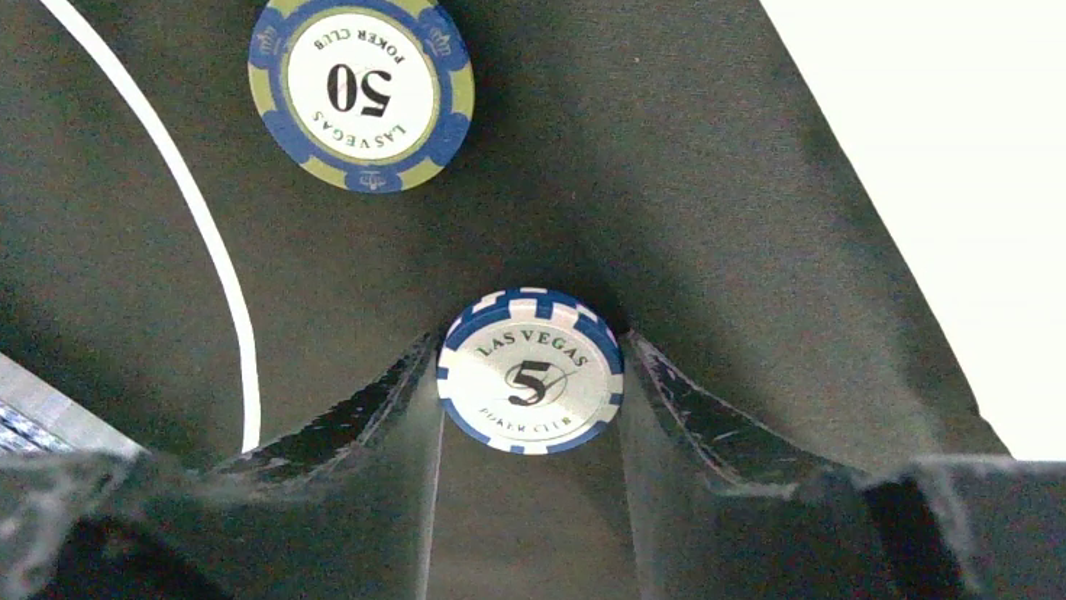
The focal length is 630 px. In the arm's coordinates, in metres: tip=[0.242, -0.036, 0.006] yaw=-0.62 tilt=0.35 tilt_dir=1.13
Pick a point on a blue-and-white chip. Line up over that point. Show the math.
Blue-and-white chip: pixel (530, 358)
Going straight down, the gripper lands at: (530, 348)
Error right in the image ~ 0.001 m
Error up in the image ~ 0.009 m
Image right, in the arm's axes = (cos(yaw), sin(yaw)) = (cos(-0.62), sin(-0.62)) = (0.814, -0.581)
Image up, in the arm's axes = (-sin(yaw), cos(yaw)) = (0.581, 0.814)
Move = error right * image right + error up * image up = 0.001 * (0.814, -0.581) + 0.009 * (0.581, 0.814) = (0.006, 0.007) m
Target = tip + move = (0.242, -0.036) + (0.006, 0.007) = (0.248, -0.029) m
Length of the move = sqrt(0.006**2 + 0.007**2) = 0.009 m
Lined up to begin with (within 0.02 m)? 0.009 < 0.02, so yes
